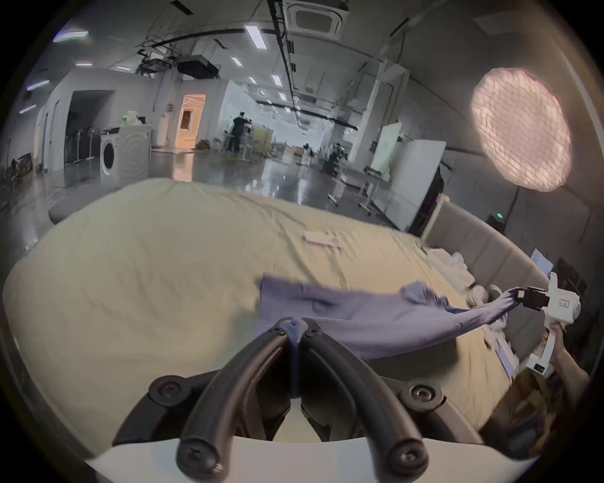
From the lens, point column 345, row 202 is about 374.2 cm away.
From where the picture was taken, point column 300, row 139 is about 612.3 cm away.
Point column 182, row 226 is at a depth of 49.6 cm.
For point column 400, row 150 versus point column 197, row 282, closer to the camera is point column 197, row 282.
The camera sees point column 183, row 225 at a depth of 50.4 cm.
